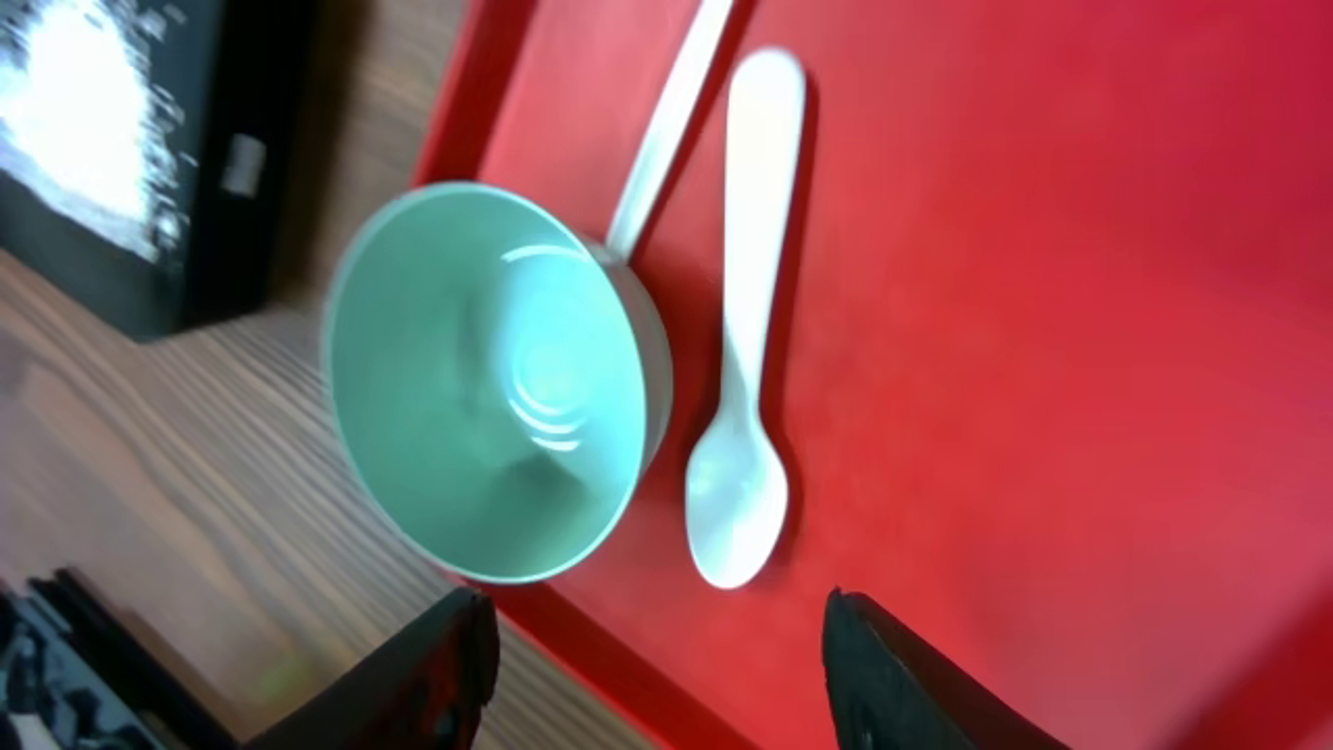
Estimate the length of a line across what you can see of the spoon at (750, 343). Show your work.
Physical span ~ 16.5 cm
Edge pixels: (728, 588), (777, 49)
Apparent span = sqrt((777 - 728)**2 + (588 - 49)**2) = 541 px
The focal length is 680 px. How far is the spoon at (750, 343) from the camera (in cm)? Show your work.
Depth = focal length * physical span / apparent span = 680 * 16.5 / 541 = 20.7 cm
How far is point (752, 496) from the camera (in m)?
0.21
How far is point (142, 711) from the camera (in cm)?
36.9
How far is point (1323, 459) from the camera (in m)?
0.16
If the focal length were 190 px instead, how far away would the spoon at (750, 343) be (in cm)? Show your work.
Depth = focal length * physical span / apparent span = 190 * 16.5 / 541 = 5.8 cm
